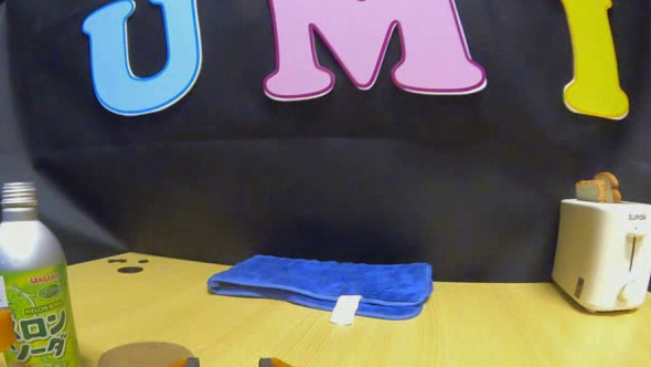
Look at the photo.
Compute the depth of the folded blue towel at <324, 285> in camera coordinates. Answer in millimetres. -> The folded blue towel at <324, 285> sits about 554 millimetres away.
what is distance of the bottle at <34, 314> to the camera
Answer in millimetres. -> 146 millimetres from the camera.
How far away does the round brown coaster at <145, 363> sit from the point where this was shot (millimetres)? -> About 281 millimetres.
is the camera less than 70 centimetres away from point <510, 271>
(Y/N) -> Y
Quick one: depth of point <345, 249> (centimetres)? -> Point <345, 249> sits about 66.5 centimetres away.
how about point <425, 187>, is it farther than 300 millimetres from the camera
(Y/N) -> Y
